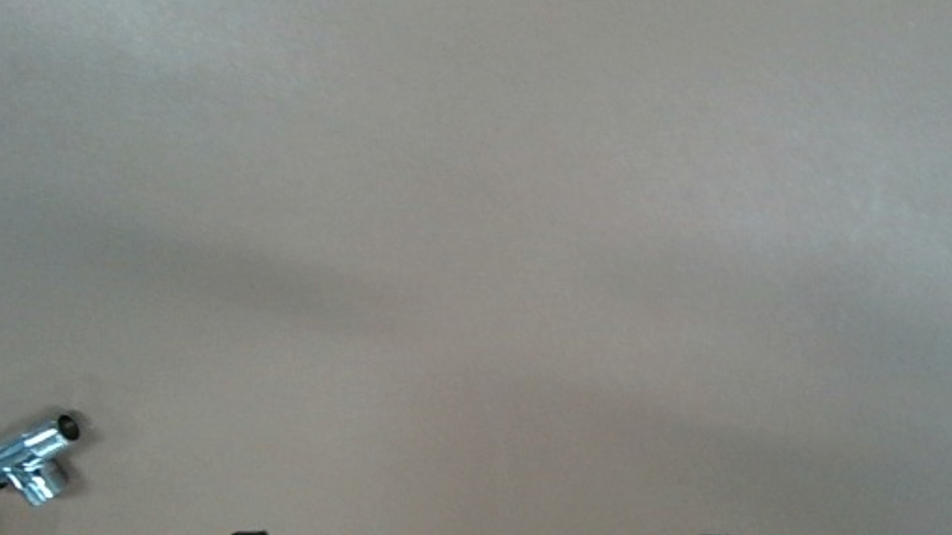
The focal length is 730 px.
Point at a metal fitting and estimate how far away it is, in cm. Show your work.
Pixel: (23, 462)
Opposite edges: (8, 440), (34, 506)
Span in the image = sqrt((34 - 8)^2 + (506 - 440)^2) = 71 px
Real span ≈ 3.6 cm
Distance = focal length * real span / span in the image = 730 * 3.6 / 71 = 37.0 cm
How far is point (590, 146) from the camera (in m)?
0.353
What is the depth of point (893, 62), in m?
0.352
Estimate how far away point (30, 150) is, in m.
0.340
